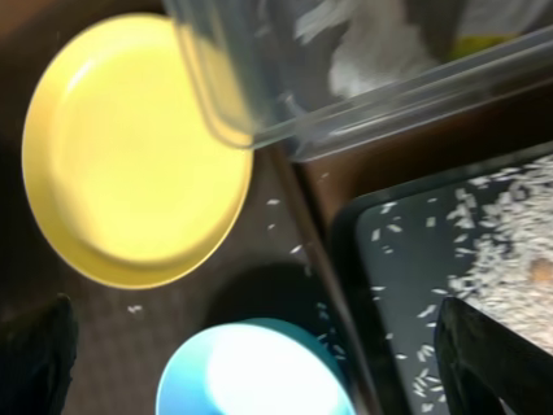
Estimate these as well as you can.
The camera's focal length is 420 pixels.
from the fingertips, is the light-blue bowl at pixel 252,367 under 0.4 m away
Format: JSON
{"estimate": true}
